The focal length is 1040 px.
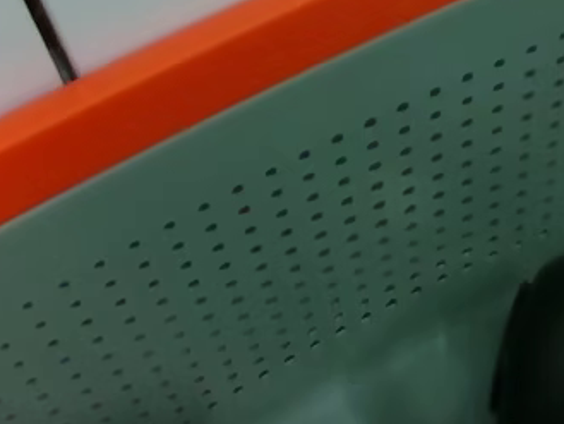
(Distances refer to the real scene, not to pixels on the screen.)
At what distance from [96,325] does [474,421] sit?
149 mm

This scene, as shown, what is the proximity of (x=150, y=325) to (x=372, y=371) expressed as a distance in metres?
0.111

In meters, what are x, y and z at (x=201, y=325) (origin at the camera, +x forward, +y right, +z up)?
(0.308, -0.024, -0.033)

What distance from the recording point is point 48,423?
306mm

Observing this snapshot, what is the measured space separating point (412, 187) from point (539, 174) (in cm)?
5.1

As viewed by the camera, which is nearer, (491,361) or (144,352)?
(144,352)

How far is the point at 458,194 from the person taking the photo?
0.320 m

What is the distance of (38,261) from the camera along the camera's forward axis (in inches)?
9.92

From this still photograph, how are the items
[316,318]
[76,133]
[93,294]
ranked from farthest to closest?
[316,318], [93,294], [76,133]

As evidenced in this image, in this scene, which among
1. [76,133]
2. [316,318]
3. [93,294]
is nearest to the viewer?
[76,133]

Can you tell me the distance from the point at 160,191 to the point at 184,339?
0.069 metres

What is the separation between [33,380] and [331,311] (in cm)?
9.9

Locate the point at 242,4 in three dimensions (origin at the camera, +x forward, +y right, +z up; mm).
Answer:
(233, -9, 47)

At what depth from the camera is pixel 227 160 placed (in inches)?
10.13

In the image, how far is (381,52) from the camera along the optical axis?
254 millimetres

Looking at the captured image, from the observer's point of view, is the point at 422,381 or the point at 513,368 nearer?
the point at 513,368

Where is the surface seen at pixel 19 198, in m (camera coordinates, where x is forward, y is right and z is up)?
(0.233, -0.058, 0.003)

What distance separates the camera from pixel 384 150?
285mm

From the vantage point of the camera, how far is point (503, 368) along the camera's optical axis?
32.3 cm

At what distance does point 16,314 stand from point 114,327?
0.106 feet

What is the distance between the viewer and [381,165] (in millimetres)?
290

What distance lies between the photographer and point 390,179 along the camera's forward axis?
29.7 cm

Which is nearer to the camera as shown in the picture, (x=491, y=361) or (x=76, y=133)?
(x=76, y=133)
